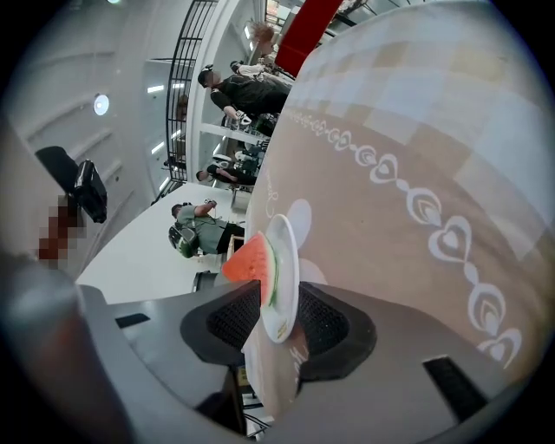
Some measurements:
Find out if the spot at pixel (297,193) is farther than 8 cm from the camera
(Y/N)
=> Y
Taking 5 cm as the threshold, is the spot at pixel (347,204) beyond it from the camera? (Y/N)
=> Y
Give me the depth of the spot at pixel (176,135). [centimetres] No need to be exact.
=> 357 cm
